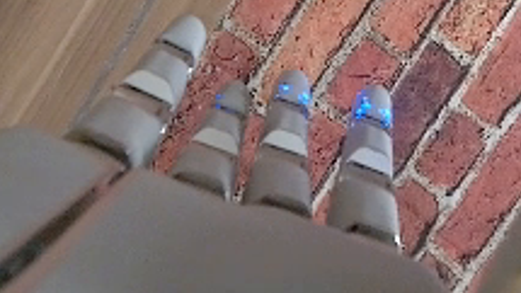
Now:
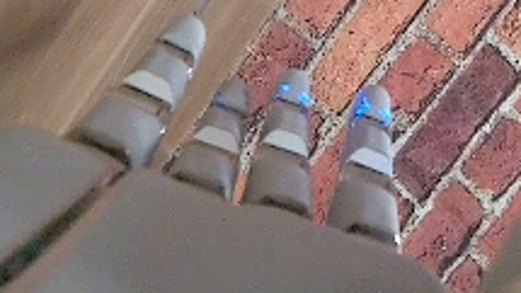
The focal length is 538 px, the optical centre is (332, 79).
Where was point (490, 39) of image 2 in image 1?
[434, 37]
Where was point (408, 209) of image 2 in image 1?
hidden
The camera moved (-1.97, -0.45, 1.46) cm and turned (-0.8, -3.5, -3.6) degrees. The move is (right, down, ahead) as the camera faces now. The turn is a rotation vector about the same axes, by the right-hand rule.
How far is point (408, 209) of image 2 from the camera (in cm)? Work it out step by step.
Match in image 1: hidden, so can't triangulate
Depth ~ 63.4 cm
